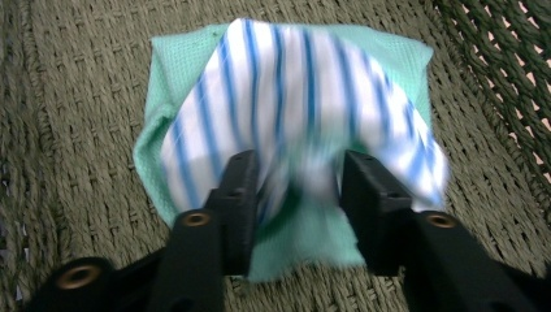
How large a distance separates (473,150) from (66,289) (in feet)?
0.646

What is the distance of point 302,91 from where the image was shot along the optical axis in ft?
0.347

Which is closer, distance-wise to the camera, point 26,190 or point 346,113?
point 346,113

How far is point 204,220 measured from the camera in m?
0.068

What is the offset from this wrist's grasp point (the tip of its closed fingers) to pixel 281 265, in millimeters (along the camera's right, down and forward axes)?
(-7, 40, 9)

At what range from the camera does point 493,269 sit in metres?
0.054

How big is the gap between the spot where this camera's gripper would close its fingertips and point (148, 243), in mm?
91

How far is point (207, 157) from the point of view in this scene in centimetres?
10.4

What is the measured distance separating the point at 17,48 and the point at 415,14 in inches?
9.63

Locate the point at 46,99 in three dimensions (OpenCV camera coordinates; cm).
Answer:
(-13.3, -3.3, 16.2)

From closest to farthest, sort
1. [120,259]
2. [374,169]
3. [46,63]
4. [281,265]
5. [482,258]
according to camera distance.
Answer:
1. [482,258]
2. [374,169]
3. [281,265]
4. [120,259]
5. [46,63]

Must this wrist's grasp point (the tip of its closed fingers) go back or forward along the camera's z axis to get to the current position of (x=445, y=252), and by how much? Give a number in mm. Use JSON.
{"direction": "back", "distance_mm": 56}

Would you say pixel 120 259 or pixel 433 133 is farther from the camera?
pixel 433 133

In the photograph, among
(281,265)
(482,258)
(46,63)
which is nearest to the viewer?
(482,258)

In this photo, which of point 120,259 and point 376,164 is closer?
point 376,164

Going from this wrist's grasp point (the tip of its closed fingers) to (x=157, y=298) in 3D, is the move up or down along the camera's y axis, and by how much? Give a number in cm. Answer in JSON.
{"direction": "down", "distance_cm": 1.7}

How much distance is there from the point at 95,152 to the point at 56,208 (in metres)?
0.034

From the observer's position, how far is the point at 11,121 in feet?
0.458

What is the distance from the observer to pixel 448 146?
0.167 meters

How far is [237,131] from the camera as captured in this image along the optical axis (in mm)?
106

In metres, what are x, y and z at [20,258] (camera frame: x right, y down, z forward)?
(-0.120, 0.048, 0.132)

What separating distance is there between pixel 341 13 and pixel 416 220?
0.161 meters

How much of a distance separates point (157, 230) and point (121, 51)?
0.111 meters

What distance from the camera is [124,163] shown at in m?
0.156

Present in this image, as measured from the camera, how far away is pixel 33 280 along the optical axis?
0.136m

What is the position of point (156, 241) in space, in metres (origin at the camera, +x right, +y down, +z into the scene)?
(-0.062, 0.044, 0.147)
